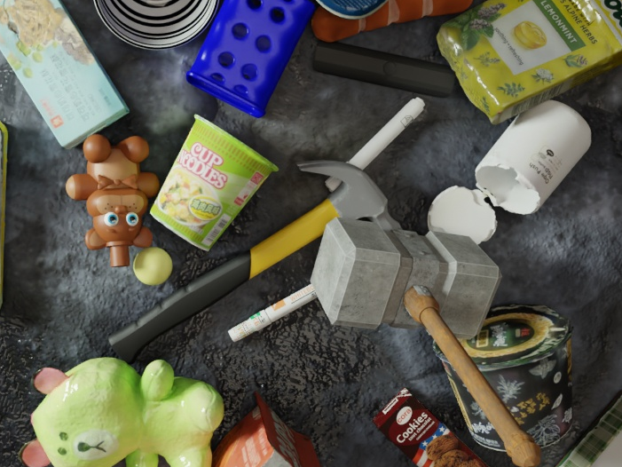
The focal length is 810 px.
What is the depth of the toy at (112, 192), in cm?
81.3
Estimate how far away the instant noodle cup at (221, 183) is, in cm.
80.4
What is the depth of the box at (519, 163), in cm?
83.5
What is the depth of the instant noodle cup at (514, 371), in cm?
83.4
